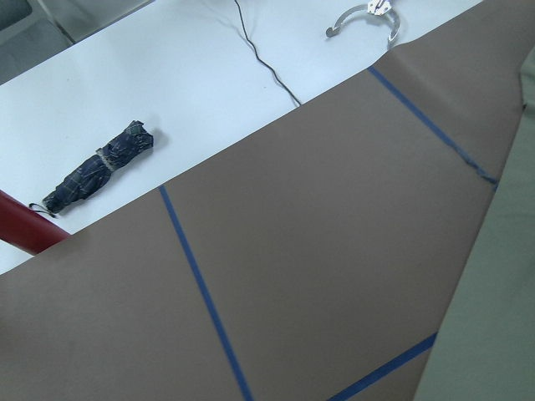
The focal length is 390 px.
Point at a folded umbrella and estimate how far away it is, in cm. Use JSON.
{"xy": [98, 166], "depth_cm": 81.4}
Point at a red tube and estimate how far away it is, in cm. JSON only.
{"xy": [24, 230], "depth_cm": 63.3}
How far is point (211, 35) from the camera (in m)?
0.968
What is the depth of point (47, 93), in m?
1.004
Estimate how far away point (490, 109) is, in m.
0.573
